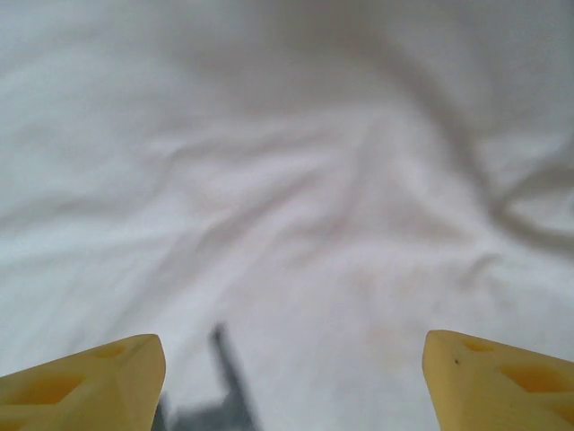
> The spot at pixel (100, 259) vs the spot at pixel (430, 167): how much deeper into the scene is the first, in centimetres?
2.5 centimeters
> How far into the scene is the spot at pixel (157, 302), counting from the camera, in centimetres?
17.6 centimeters
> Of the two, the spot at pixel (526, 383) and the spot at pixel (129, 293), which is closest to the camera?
the spot at pixel (526, 383)
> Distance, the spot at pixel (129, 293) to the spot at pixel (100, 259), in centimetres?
2.2 centimeters
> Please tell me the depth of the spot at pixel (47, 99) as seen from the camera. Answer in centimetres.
16.7 centimeters
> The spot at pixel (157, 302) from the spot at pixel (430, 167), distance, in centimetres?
14.5 centimeters
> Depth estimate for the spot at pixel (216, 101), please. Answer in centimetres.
15.8 centimeters
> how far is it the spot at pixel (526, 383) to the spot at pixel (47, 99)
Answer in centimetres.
21.2 centimeters
